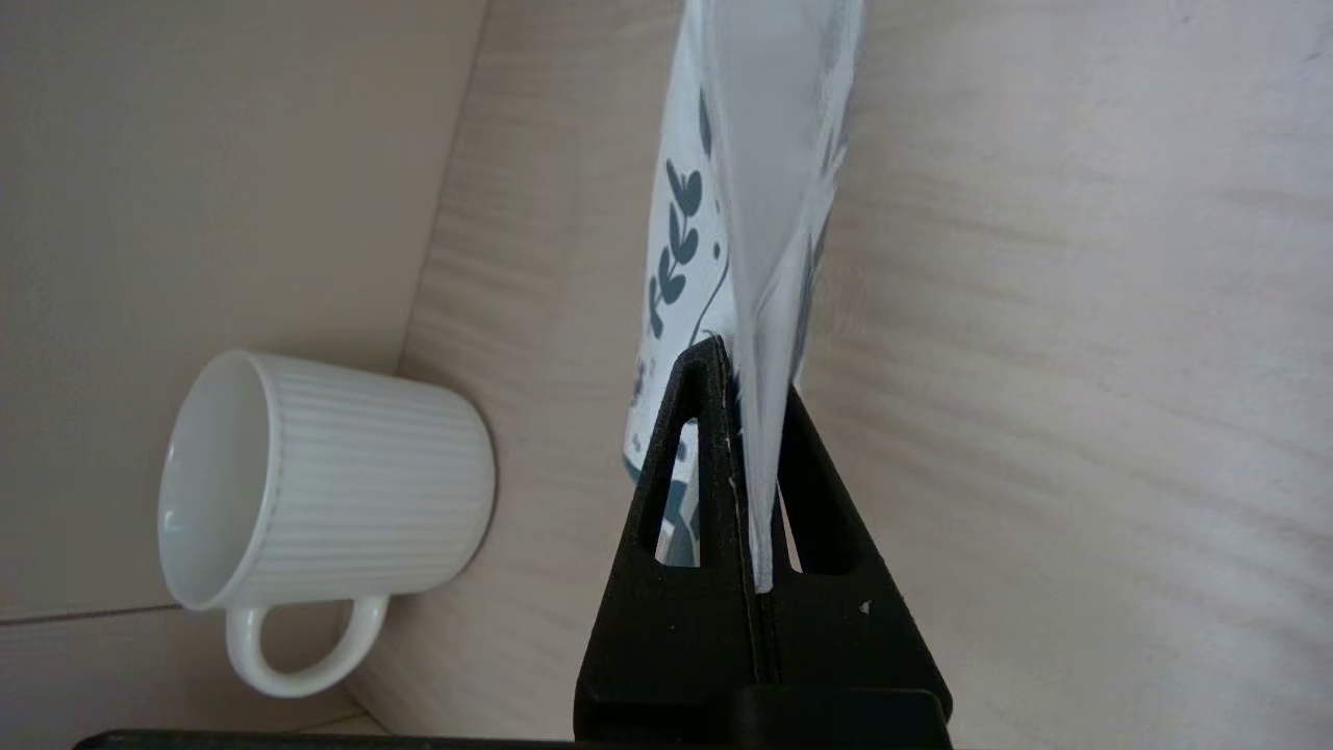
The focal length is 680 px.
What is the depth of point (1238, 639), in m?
0.151
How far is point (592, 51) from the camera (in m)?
0.294
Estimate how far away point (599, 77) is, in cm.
28.9
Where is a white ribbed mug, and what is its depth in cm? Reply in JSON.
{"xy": [326, 498], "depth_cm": 24.1}
